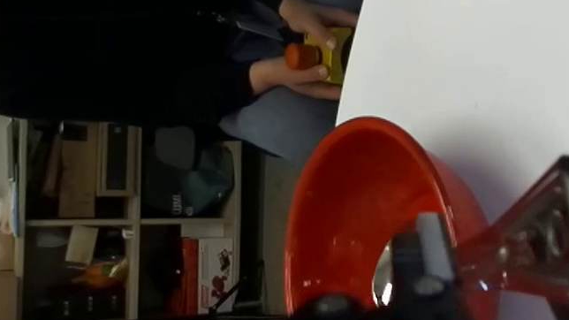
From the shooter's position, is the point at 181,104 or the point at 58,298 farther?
the point at 58,298

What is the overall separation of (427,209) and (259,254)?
1.931m

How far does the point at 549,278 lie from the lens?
13.4cm

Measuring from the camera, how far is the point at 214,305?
7.006ft

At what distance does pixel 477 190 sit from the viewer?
1.076 ft

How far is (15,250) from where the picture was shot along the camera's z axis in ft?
6.013

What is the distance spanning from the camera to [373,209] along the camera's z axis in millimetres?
377

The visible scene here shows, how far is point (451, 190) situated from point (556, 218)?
0.151 m

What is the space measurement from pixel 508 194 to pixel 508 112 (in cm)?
4.1

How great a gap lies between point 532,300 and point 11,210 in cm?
179.6

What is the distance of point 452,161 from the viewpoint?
34.7 cm

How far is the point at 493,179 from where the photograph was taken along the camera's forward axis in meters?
0.318

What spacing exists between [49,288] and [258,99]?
1.238 metres

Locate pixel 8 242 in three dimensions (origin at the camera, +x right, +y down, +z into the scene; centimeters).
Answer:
(-74.1, 22.7, 187.8)

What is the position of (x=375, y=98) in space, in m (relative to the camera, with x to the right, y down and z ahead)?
(0.059, -0.040, 0.420)

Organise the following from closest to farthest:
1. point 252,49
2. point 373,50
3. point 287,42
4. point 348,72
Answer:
point 373,50
point 348,72
point 287,42
point 252,49

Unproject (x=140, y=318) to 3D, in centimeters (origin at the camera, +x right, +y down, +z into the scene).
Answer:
(-43.5, 48.6, 204.4)

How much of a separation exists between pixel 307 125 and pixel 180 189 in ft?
4.091

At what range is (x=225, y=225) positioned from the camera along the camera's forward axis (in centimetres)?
220.5

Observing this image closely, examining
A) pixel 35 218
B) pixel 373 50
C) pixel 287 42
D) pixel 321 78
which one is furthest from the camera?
pixel 35 218

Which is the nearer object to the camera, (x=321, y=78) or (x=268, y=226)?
(x=321, y=78)

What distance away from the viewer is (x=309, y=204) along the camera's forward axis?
384 millimetres
